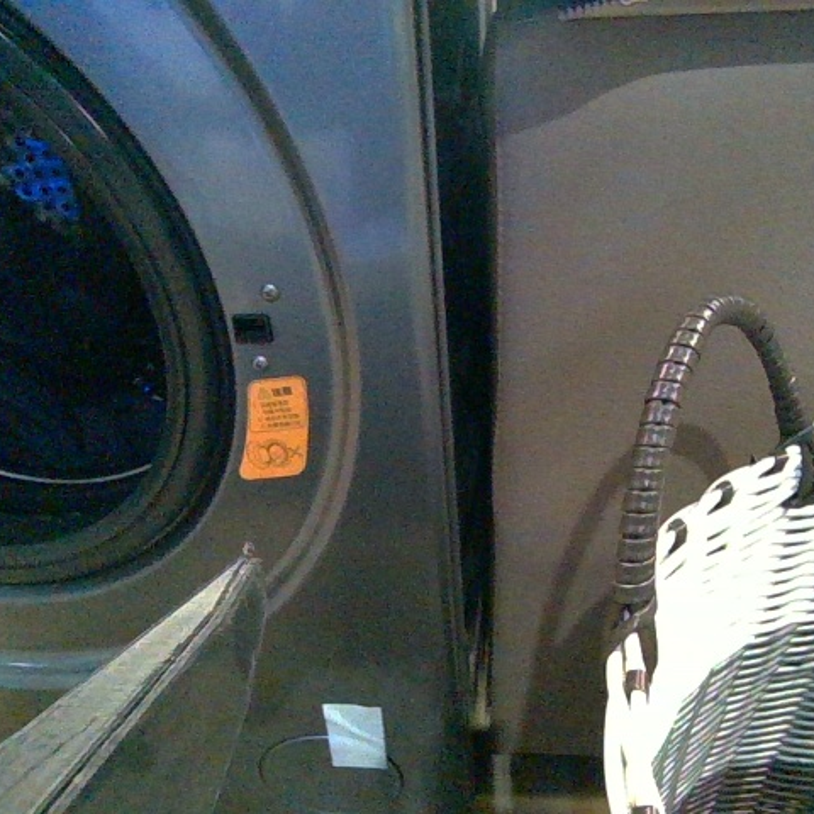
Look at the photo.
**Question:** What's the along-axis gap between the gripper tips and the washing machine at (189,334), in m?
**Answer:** Around 0.227 m to go.

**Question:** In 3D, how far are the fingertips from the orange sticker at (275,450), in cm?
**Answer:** The orange sticker at (275,450) is 27.7 cm away.

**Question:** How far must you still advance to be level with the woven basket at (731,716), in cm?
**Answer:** About 17.3 cm.

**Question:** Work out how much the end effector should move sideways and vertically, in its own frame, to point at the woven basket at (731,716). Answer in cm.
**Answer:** The alignment correction needed for the woven basket at (731,716) in the tool frame is 14.2 cm right and 27.5 cm down.

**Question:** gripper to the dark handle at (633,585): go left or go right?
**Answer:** For the dark handle at (633,585), it's right.

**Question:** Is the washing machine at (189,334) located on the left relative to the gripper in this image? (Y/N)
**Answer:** Y

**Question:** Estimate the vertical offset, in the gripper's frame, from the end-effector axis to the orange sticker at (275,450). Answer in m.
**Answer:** The up/down offset of the orange sticker at (275,450) from the tool axis, in the tool frame, is 0.124 m down.

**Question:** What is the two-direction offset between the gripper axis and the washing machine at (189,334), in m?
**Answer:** The gripper should go 0.146 m left and 0.061 m down.

